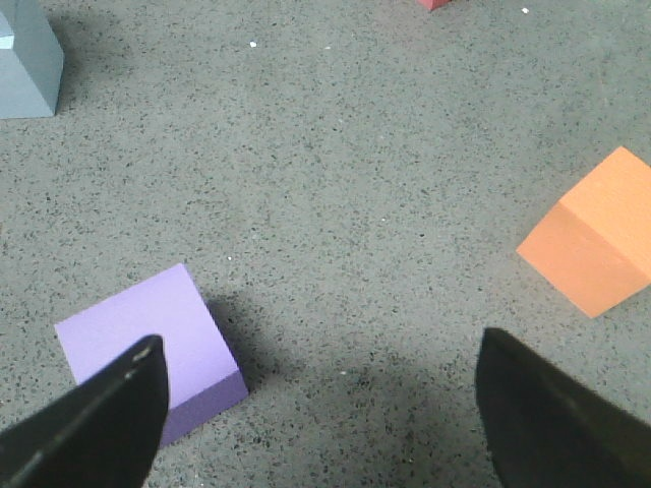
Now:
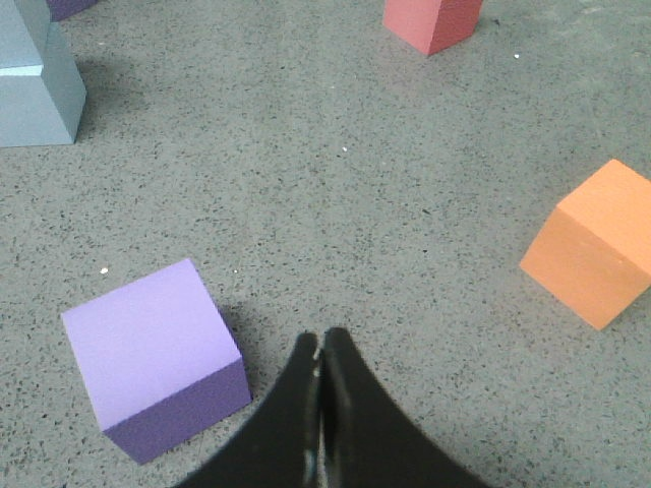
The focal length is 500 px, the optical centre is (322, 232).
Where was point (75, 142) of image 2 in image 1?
[56, 114]
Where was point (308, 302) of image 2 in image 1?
[304, 291]
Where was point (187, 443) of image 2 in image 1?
[187, 437]
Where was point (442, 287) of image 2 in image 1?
[439, 274]
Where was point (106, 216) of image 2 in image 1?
[93, 198]
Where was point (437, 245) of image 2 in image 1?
[435, 229]
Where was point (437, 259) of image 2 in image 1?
[434, 244]
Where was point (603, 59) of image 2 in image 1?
[616, 15]
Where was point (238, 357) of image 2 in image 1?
[235, 368]
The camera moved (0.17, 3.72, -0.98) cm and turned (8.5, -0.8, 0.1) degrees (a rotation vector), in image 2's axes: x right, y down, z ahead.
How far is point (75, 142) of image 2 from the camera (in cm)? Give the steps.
Same point in image 1: (56, 114)
Lens distortion: small
Without the rotation = (56, 114) rotated by (-8.5, 0.8, -0.1) degrees = (71, 191)
Shift in y = 191 - 142 = 49 px
Pixels from centre = 191 - 232 = -41 px
Depth = (focal length * move down - pixels from centre * move ahead) / shift = (500 * 3.72 - (-41) * (-0.98)) / 49 = (1860 - 40.18) / 49 = 1819.82 / 49 = 37.1 cm
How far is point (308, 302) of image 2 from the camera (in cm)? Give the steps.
Same point in image 1: (304, 291)
Lens distortion: small
Without the rotation = (304, 291) rotated by (-8.5, 0.8, -0.1) degrees = (311, 368)
Shift in y = 368 - 302 = 66 px
Pixels from centre = 368 - 232 = 136 px
Depth = (focal length * move down - pixels from centre * move ahead) / shift = (500 * 3.72 - 136 * (-0.98)) / 66 = (1860 - (-133.28)) / 66 = 1993.28 / 66 = 30.2 cm
